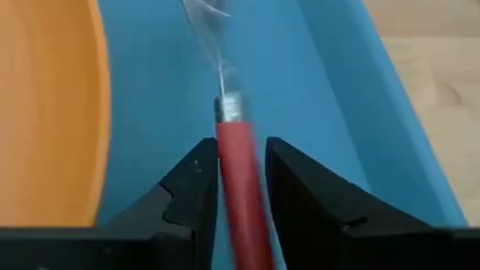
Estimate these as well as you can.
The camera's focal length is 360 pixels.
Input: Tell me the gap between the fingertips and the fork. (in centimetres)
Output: About 3.3 cm
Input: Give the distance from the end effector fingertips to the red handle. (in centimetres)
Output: About 2.2 cm
